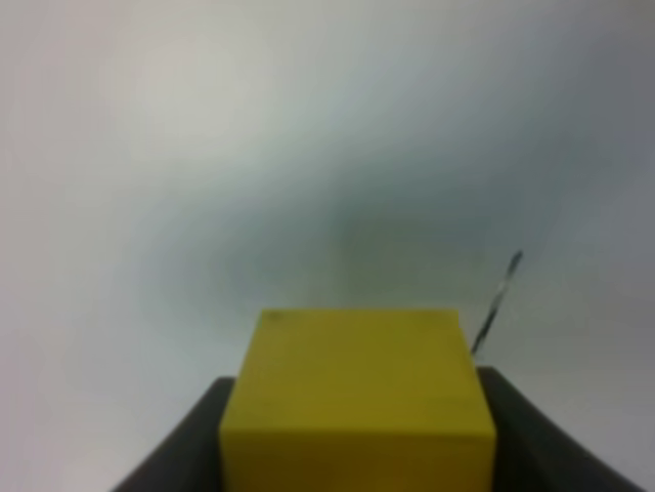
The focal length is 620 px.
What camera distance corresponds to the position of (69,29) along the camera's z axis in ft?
0.510

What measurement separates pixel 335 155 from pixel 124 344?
8.4cm

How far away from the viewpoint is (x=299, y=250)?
178mm

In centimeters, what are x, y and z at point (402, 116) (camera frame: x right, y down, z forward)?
(1.9, -3.5, 16.5)

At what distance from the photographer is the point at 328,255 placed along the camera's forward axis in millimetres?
180

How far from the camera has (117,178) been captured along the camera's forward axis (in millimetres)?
169

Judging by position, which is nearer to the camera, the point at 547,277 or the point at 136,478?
the point at 136,478

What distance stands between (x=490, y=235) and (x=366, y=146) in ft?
0.144

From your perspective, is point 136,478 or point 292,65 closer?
point 136,478

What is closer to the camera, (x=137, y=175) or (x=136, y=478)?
(x=136, y=478)

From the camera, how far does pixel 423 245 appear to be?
0.587ft

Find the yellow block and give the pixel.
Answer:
(358,379)

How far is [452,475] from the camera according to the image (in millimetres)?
109

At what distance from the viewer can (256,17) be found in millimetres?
156

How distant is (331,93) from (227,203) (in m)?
0.041

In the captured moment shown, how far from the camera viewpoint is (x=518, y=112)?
0.165 meters

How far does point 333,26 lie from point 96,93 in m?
0.063

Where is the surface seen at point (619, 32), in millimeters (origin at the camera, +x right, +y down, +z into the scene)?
(73, -54, 158)
